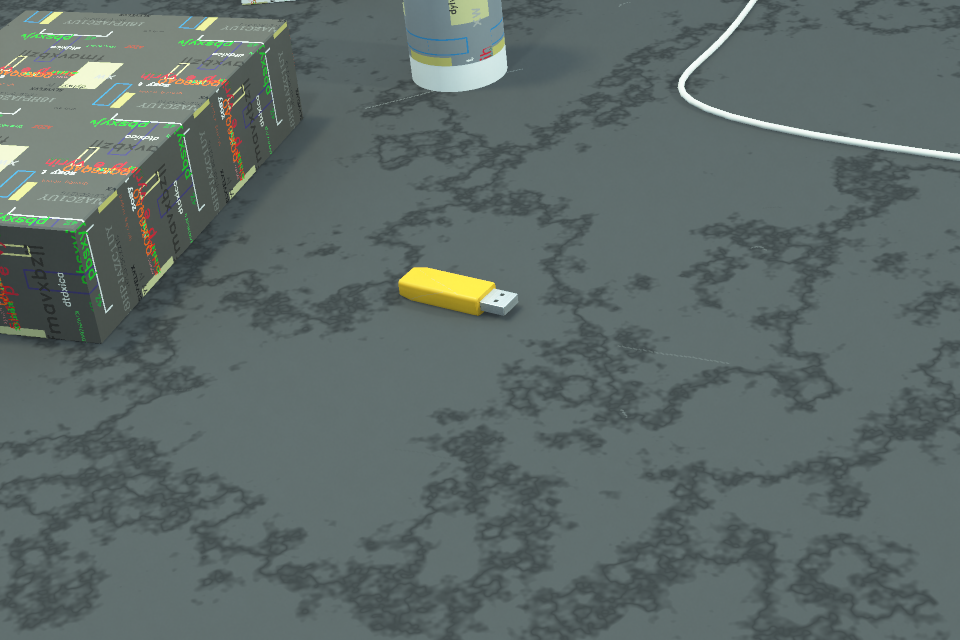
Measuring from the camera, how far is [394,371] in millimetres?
731

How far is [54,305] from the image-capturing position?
76.7 centimetres

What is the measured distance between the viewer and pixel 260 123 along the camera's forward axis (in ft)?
2.948

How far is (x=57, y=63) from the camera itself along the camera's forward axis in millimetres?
897

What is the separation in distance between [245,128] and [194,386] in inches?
7.54

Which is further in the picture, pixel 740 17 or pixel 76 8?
pixel 76 8

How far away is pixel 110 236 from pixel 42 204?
31mm

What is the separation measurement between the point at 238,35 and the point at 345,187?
0.102 metres

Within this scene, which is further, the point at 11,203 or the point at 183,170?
the point at 183,170

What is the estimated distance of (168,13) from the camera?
1.098 m

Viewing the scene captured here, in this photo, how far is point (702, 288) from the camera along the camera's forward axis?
76.2 cm

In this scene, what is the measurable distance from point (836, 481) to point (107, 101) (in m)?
0.404

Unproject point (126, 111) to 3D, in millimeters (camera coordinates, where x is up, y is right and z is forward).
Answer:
(98, -166, 838)

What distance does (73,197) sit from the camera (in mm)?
767

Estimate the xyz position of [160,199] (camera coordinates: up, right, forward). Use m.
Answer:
(0.054, -0.144, 0.808)

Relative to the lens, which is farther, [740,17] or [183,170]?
[740,17]

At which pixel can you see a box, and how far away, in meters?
(124, 153), 0.799 meters

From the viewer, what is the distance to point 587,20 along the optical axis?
102.4cm
